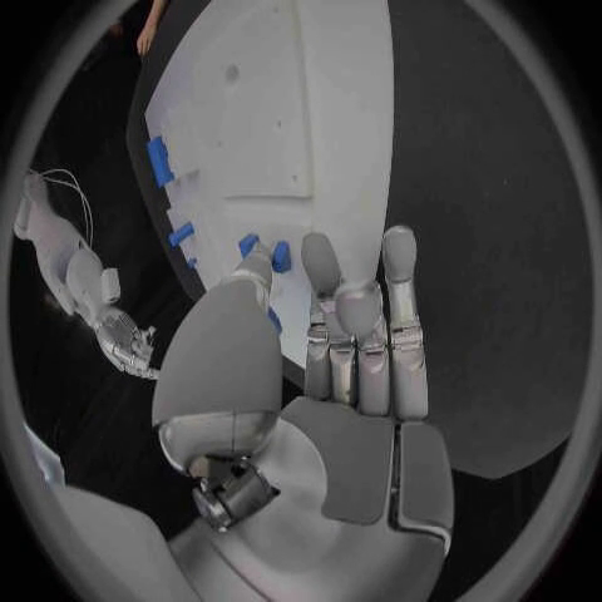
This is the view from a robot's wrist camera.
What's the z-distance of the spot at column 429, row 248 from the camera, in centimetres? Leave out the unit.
8.7
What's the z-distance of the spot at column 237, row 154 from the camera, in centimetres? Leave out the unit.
11.4
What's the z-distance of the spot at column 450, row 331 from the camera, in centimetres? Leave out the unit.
10.4
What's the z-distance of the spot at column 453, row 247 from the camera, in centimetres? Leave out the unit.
7.6
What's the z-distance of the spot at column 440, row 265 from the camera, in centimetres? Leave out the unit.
8.7
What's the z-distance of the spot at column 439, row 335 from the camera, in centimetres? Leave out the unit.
11.2
